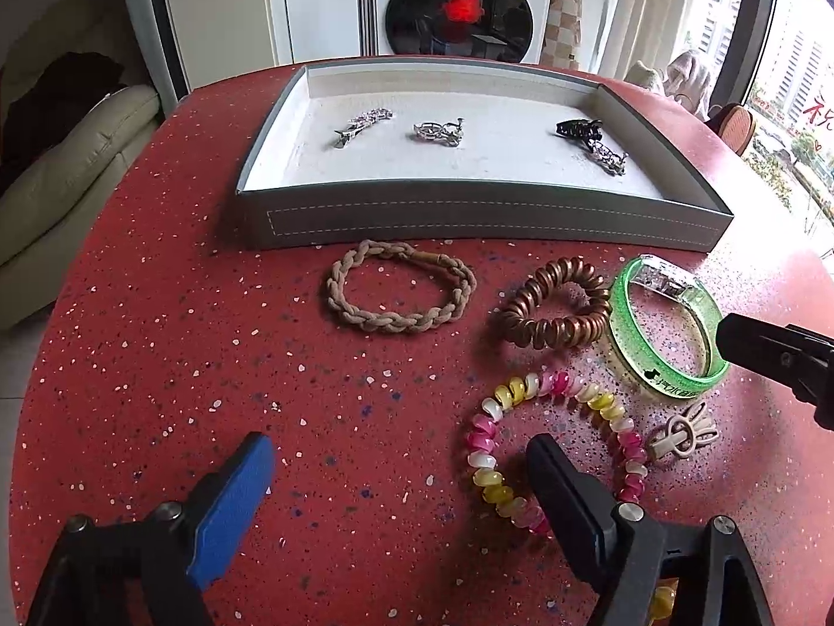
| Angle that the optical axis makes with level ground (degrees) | 55 |
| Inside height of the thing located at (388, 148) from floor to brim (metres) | 0.032 |
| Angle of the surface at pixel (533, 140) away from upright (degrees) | 89 |
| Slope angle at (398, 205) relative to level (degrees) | 89 |
